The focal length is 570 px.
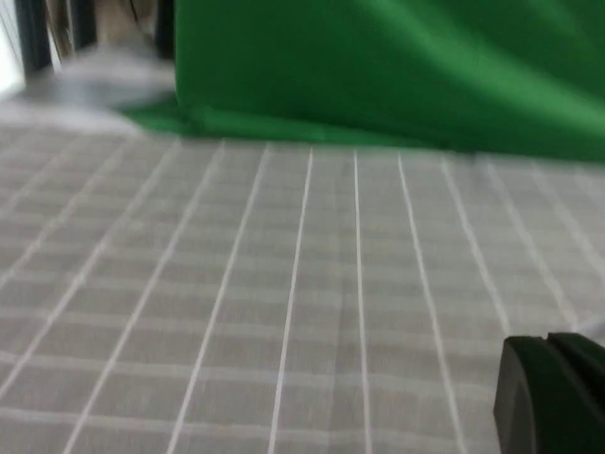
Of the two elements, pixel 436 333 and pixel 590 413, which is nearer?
pixel 590 413

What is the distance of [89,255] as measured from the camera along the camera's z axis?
1.416ft

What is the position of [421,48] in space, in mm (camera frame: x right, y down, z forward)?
(120, -179, 571)

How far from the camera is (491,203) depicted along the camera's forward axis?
0.522m

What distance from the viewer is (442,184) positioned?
0.555 m

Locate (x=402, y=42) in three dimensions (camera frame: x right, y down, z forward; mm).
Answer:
(100, -185, 571)

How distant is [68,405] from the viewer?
1.016ft

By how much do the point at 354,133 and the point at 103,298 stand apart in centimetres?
34.7

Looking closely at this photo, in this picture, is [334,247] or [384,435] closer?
[384,435]

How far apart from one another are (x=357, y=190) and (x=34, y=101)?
428 mm

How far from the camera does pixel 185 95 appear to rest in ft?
2.123

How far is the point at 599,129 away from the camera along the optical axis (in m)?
0.594

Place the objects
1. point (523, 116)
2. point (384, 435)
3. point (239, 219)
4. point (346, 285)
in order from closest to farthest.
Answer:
point (384, 435)
point (346, 285)
point (239, 219)
point (523, 116)

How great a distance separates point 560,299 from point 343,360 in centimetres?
17.3

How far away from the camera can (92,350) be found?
34.5cm

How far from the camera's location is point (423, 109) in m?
0.605

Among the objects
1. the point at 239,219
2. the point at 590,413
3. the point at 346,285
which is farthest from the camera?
the point at 239,219

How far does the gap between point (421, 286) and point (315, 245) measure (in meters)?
0.092

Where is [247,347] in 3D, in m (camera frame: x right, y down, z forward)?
(-0.033, 0.074, 0.349)

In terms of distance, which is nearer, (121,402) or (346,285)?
(121,402)

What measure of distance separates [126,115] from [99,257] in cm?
30.3

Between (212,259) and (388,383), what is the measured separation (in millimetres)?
171

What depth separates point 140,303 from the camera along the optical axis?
0.383 meters
